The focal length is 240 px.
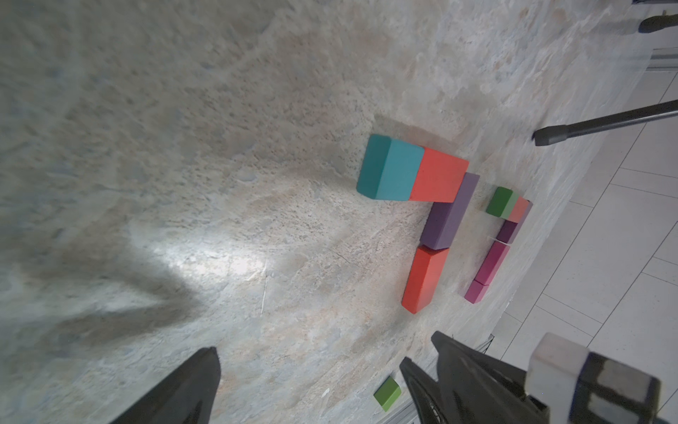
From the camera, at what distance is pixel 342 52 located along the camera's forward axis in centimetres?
9.6

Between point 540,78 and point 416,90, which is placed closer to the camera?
point 416,90

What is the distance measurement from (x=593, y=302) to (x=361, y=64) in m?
0.835

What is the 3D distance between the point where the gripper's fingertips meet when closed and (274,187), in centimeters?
6.9

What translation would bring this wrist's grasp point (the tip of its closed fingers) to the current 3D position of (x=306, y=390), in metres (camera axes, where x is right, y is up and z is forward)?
(-0.018, -0.070, 0.087)

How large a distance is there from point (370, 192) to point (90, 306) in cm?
11.8

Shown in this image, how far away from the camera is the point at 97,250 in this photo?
7.4 cm

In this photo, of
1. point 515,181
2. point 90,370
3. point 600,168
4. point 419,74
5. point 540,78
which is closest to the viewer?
point 90,370

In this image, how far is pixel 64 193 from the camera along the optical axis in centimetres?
6.5

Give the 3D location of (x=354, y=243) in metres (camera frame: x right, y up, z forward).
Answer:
(0.015, -0.012, 0.148)

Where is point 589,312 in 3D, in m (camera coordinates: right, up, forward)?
(0.647, -0.206, 0.585)

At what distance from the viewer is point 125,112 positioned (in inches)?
2.59

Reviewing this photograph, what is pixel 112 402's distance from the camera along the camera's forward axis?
94 millimetres

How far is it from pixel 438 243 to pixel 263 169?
0.151 meters

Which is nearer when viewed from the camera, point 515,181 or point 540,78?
point 540,78

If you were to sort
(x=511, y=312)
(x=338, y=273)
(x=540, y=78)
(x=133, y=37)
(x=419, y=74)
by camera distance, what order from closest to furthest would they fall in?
(x=133, y=37), (x=419, y=74), (x=338, y=273), (x=540, y=78), (x=511, y=312)

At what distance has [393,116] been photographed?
12.6cm

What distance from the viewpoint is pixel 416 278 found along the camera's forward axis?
0.676 ft

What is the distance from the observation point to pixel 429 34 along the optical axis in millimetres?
119

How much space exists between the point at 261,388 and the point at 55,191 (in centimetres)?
13.9

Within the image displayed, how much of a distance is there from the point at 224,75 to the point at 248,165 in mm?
28

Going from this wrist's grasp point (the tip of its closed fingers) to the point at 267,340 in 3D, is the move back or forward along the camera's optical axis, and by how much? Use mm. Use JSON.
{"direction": "forward", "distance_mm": 40}

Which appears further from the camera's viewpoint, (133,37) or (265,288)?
(265,288)

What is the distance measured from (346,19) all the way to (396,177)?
0.067m

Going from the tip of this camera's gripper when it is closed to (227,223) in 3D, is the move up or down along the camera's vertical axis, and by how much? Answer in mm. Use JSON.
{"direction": "up", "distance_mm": 50}

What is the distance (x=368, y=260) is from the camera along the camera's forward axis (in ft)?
0.541

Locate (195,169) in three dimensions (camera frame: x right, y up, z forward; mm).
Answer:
(-46, 17, 81)
